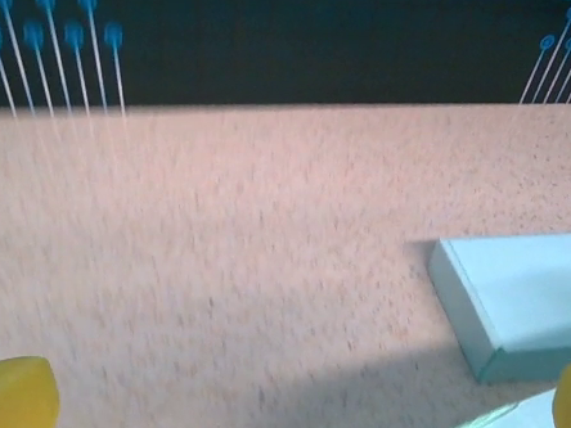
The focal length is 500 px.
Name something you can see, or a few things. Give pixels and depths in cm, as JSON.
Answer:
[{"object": "closed box", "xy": [554, 301], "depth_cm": 35.7}]

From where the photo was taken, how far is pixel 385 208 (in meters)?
0.475

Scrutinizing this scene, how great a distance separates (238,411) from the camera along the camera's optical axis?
0.321 m

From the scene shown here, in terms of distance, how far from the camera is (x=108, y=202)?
44.6 centimetres

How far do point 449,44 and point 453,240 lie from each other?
289 millimetres

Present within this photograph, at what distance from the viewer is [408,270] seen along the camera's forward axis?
42.0 cm

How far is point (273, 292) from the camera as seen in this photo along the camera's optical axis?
1.287 feet

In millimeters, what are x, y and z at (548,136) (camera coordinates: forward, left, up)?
(599, -321, 94)

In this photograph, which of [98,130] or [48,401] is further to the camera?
[98,130]

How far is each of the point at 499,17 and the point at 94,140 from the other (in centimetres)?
46.7

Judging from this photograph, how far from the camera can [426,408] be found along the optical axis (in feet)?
1.095

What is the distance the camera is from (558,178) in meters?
0.538

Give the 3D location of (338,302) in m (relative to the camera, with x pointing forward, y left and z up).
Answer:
(0.391, -0.042, -0.069)

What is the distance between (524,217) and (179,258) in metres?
0.330

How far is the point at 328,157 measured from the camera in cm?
52.6

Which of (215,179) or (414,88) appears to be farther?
(414,88)

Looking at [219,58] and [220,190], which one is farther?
[219,58]

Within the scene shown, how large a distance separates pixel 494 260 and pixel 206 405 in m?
0.235
